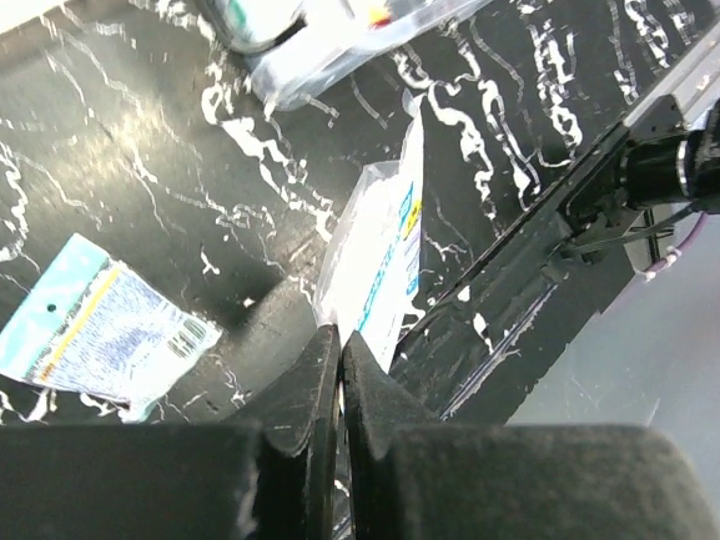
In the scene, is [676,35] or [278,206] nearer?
[278,206]

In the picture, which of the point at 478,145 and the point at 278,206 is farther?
the point at 478,145

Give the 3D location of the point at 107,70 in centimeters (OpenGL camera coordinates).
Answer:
(-14.1, 11.2, -26.9)

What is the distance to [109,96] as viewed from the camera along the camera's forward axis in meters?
0.269

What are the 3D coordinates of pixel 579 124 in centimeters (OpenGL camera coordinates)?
(20.0, 13.3, -44.9)

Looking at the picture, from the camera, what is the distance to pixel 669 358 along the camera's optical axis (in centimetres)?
52.7

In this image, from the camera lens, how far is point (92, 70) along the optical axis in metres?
0.265

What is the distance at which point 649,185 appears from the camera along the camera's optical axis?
439 millimetres

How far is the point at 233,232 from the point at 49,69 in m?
0.131

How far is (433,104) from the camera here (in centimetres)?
37.3

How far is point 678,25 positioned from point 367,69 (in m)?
0.385

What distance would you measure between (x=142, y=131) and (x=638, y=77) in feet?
1.524

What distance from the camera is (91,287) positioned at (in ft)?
0.865

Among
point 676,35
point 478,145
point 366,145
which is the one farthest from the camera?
point 676,35

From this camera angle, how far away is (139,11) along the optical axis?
0.275 meters

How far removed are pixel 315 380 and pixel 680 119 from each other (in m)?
0.565

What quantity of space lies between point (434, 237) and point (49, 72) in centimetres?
26.7

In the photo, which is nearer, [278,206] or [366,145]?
[278,206]

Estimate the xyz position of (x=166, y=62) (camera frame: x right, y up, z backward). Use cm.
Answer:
(-11.4, 12.2, -28.3)

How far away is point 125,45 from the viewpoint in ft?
0.894

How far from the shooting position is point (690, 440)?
552 millimetres

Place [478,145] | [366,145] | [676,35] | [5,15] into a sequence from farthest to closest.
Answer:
[676,35], [478,145], [366,145], [5,15]
